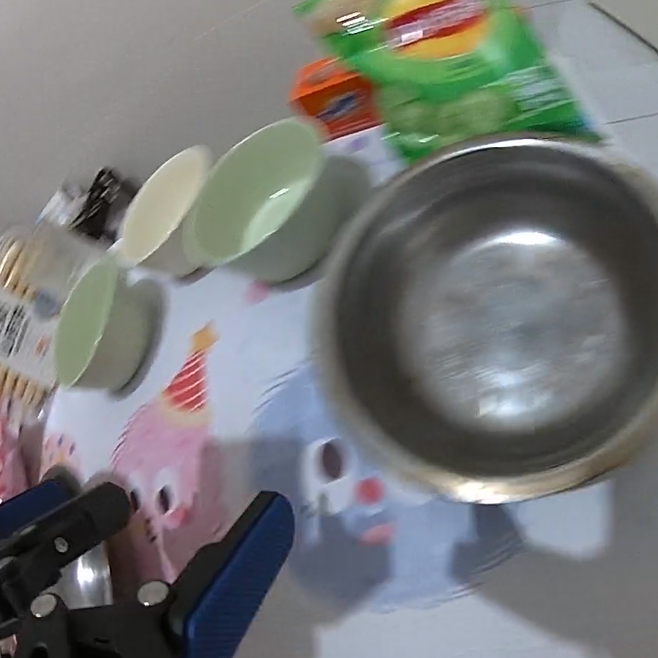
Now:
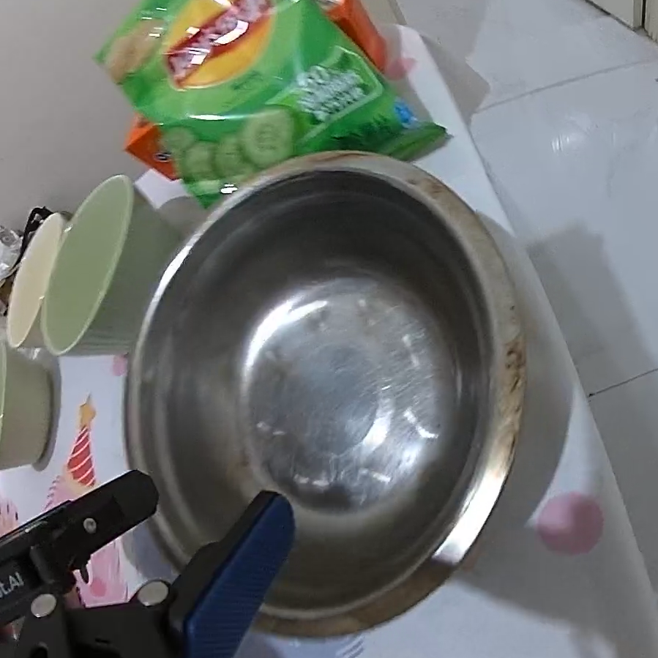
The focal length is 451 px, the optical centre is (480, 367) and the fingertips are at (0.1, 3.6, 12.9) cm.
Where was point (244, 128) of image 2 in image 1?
[462, 100]
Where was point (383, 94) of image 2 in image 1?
[572, 100]
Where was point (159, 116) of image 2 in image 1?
[373, 73]
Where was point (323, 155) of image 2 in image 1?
[542, 134]
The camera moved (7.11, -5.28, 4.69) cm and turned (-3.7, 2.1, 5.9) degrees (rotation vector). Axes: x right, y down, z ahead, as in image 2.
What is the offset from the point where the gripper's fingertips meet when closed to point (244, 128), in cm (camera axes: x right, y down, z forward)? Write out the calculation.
In image 1: (462, 100)
Lens distortion: too large to triangulate
Estimated depth ≈ 15.8 cm
Right of the camera ≈ -10.4 cm
Down from the camera ≈ -10.5 cm
From the fingertips = (right, down, depth) - fingertips = (-10.4, -10.5, 15.8) - (0.1, 3.6, 12.9) = (-10.5, -14.1, 2.9) cm
Is that point where the fingertips would close? no
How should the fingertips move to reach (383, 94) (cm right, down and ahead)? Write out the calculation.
In image 1: (572, 100)
Lens distortion: too large to triangulate
Estimated depth ≈ 17.3 cm
Right of the camera ≈ -4.4 cm
Down from the camera ≈ -12.4 cm
From the fingertips = (right, down, depth) - fingertips = (-4.4, -12.4, 17.3) - (0.1, 3.6, 12.9) = (-4.5, -16.0, 4.4) cm
Is that point where the fingertips would close? no
